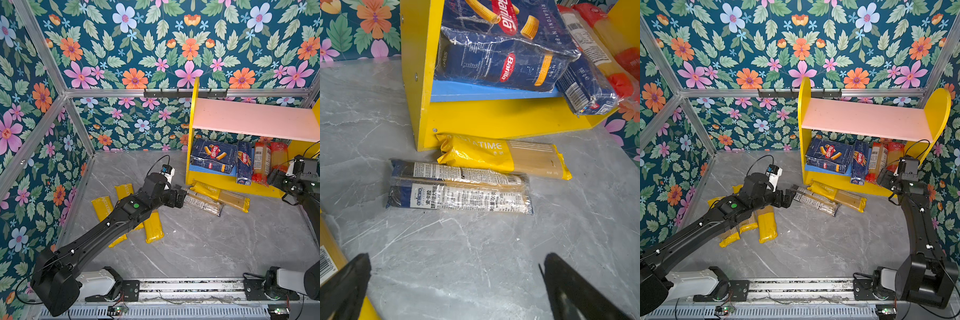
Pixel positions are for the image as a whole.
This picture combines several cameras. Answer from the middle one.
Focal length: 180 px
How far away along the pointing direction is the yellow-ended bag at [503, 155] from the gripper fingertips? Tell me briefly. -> Close to 10.7 inches.
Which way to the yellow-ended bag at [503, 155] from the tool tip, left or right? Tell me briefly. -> Right, that's it.
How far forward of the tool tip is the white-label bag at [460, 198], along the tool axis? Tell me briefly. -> About 7.5 inches along the axis.
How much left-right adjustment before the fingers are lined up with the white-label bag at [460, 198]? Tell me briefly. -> About 0.2 inches right.
